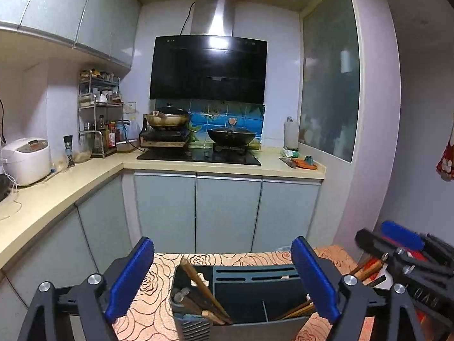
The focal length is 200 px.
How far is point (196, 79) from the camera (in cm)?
126.7
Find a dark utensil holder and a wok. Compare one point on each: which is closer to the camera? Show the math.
Dark utensil holder: at (253, 295), depth ≈ 25.9 cm
Wok: at (225, 136), depth ≈ 114.3 cm
Depths: 25.9 < 114.3
Closer to the camera: dark utensil holder
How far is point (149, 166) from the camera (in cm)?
104.3
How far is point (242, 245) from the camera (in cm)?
124.5
